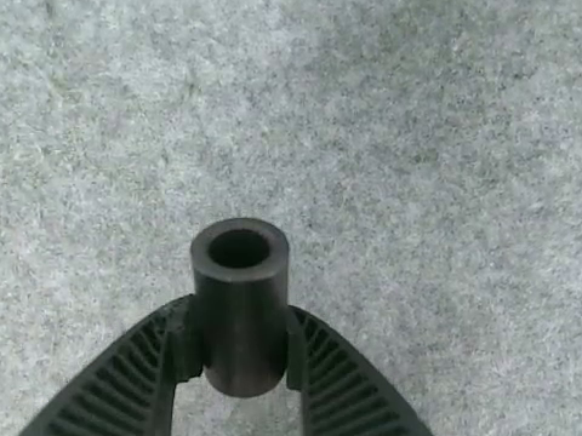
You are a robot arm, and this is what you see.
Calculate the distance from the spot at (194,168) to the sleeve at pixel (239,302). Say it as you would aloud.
Fifteen centimetres.

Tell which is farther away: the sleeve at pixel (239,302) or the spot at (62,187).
The spot at (62,187).

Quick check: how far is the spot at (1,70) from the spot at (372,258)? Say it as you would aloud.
Nineteen centimetres.

